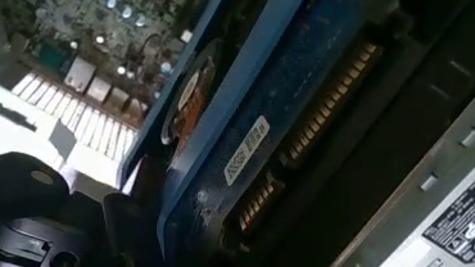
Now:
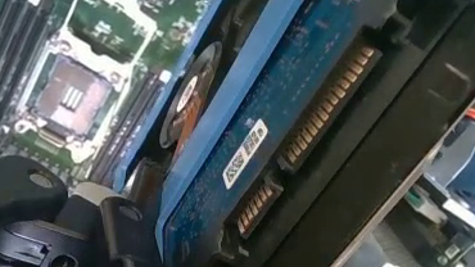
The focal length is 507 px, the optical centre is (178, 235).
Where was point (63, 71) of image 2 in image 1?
out of view
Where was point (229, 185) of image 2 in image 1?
moved
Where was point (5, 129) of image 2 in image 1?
out of view
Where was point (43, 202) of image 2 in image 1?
on the gripper
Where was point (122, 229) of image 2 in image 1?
on the gripper
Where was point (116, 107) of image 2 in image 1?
out of view
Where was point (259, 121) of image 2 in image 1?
moved
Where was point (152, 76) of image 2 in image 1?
out of view
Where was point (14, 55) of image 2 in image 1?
out of view
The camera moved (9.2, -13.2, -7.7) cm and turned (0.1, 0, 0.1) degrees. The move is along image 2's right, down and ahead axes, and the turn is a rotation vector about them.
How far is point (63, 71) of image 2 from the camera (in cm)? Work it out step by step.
Match in image 1: out of view, so can't triangulate
Estimated depth ≈ 42.6 cm
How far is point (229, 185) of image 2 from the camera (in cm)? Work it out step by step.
Match in image 1: it moved, so can't triangulate
Estimated depth ≈ 10.2 cm
